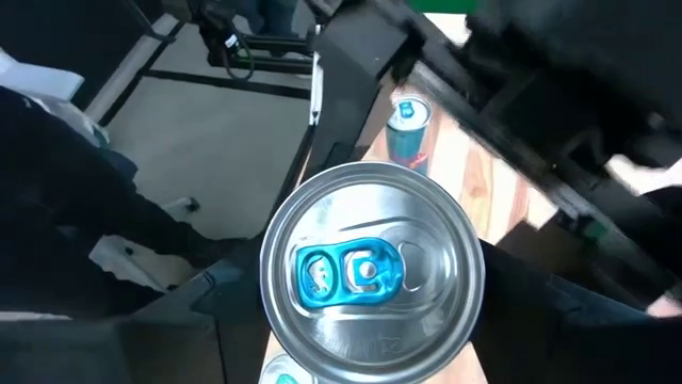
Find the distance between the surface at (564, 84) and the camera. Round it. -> 10cm
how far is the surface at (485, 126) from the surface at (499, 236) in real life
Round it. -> 37cm
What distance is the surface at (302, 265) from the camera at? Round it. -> 9cm
